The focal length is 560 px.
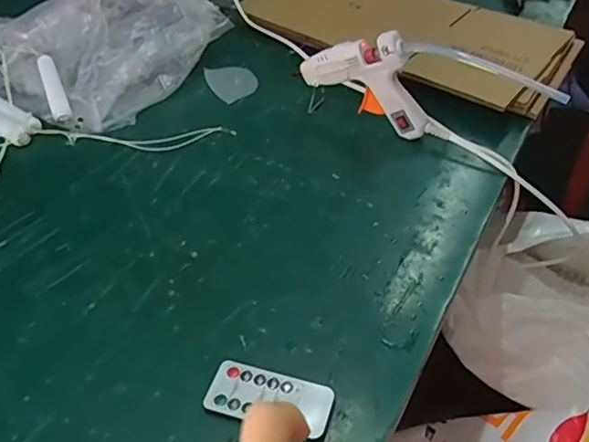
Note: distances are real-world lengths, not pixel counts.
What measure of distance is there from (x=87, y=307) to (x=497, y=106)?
1.473 ft

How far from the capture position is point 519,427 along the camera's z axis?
643 millimetres

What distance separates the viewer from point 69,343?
43.2 centimetres

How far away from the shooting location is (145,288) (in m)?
0.467

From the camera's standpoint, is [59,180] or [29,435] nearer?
[29,435]

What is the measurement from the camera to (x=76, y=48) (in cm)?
66.0

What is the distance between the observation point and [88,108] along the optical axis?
62.6cm

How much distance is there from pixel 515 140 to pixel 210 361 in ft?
1.305

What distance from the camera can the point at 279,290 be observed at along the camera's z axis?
1.508 feet

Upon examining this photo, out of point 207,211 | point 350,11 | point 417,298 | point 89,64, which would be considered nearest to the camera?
point 417,298

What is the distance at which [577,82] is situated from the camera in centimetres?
137.4

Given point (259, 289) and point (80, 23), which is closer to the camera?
point (259, 289)

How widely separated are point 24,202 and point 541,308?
55.5 cm

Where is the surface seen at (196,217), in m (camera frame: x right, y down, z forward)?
(-0.089, -0.003, 0.521)

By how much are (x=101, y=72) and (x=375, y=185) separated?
33.4 cm

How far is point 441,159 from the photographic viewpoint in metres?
0.578

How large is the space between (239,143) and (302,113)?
0.284 ft

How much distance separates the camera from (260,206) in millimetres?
528

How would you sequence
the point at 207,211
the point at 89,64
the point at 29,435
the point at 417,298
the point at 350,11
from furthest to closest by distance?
1. the point at 350,11
2. the point at 89,64
3. the point at 207,211
4. the point at 417,298
5. the point at 29,435

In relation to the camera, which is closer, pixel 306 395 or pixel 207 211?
pixel 306 395

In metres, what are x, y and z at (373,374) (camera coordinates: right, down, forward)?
(0.057, 0.111, 0.403)

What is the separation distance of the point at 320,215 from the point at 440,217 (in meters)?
0.110

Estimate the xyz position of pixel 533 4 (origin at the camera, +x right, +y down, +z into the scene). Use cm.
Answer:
(37.1, -33.6, 85.0)
